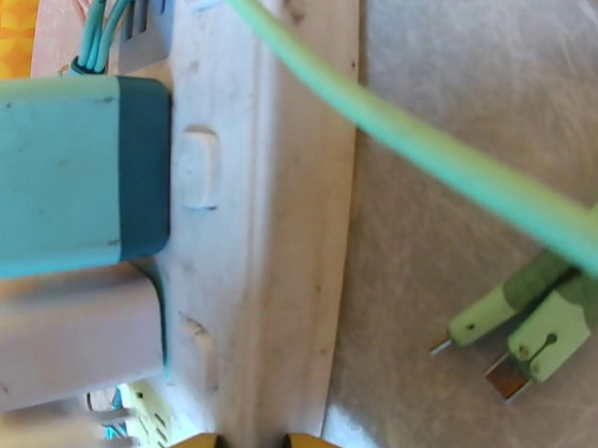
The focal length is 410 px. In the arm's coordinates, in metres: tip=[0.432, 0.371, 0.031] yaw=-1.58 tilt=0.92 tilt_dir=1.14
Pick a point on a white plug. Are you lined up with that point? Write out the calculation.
White plug: pixel (61, 355)
Going straight down, the gripper lands at: (263, 435)
Gap right in the image ~ -0.024 m
Gap up in the image ~ 0.023 m
Image right, in the arm's axes = (cos(yaw), sin(yaw)) = (cos(-1.58), sin(-1.58)) = (-0.009, -1.000)
Image up, in the arm's axes = (-sin(yaw), cos(yaw)) = (1.000, -0.009)
Move = gap right * image right + gap up * image up = -0.024 * (-0.009, -1.000) + 0.023 * (1.000, -0.009) = (0.023, 0.024) m
Goal = tip + move = (0.432, 0.371) + (0.023, 0.024) = (0.455, 0.395) m
Distance to move = sqrt(0.023**2 + 0.024**2) = 0.033 m
Lined up (within 0.02 m)? 0.033 >= 0.02, so no
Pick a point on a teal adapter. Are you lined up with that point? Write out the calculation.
Teal adapter: pixel (71, 170)
Going straight down, the gripper lands at: (263, 435)
Gap right in the image ~ -0.017 m
Gap up in the image ~ 0.063 m
Image right, in the arm's axes = (cos(yaw), sin(yaw)) = (cos(-1.58), sin(-1.58)) = (-0.009, -1.000)
Image up, in the arm's axes = (-sin(yaw), cos(yaw)) = (1.000, -0.009)
Move = gap right * image right + gap up * image up = -0.017 * (-0.009, -1.000) + 0.063 * (1.000, -0.009) = (0.063, 0.016) m
Goal = tip + move = (0.432, 0.371) + (0.063, 0.016) = (0.495, 0.387) m
Distance to move = sqrt(0.063**2 + 0.016**2) = 0.065 m
Lined up (within 0.02 m)? 0.065 >= 0.02, so no
